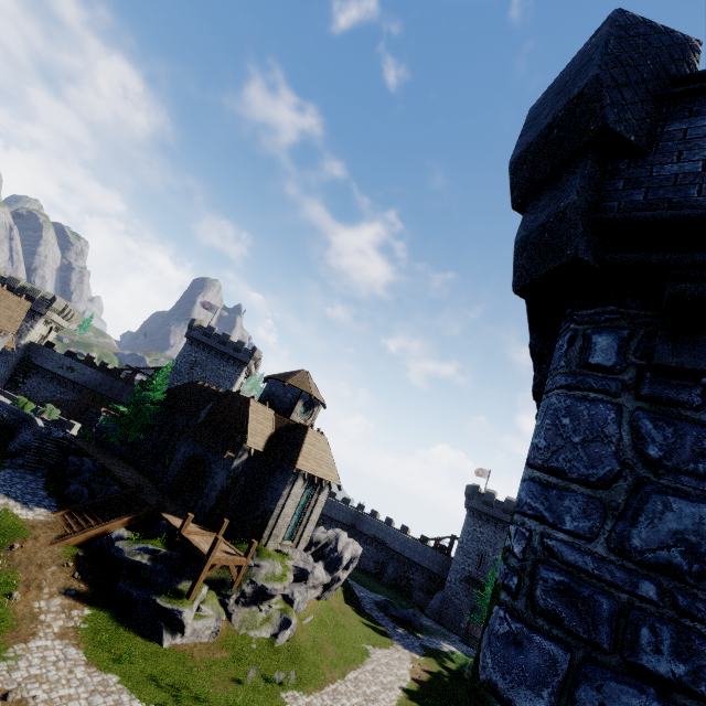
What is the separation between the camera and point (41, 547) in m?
18.0

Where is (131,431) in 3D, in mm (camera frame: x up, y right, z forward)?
(-7234, -20285, 32375)

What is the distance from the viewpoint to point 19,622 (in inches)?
579

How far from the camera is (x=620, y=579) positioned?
2.51m

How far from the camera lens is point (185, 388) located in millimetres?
38188

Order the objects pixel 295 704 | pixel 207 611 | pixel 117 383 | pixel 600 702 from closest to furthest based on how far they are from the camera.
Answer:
pixel 600 702 < pixel 295 704 < pixel 207 611 < pixel 117 383

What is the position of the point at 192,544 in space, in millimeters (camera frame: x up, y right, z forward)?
(-10945, -9179, 20188)

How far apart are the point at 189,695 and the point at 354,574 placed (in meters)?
36.7

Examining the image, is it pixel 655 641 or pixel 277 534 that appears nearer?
pixel 655 641

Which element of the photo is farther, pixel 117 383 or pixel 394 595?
pixel 117 383

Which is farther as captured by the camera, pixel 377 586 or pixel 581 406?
pixel 377 586

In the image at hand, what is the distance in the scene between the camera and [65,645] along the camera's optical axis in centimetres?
1478

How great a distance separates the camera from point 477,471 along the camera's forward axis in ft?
186

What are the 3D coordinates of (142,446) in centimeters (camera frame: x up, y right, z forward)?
(-936, -2110, 3544)

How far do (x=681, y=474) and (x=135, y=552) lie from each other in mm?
23972

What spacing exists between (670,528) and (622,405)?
943 mm

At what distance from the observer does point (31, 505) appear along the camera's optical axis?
20672mm

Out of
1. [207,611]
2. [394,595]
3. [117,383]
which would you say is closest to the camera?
[207,611]

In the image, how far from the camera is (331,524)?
188 feet

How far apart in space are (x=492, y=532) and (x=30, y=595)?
46484 millimetres

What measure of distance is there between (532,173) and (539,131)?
0.49 m

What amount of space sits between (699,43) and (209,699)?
2422 centimetres

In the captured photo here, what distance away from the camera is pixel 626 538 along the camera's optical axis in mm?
2596
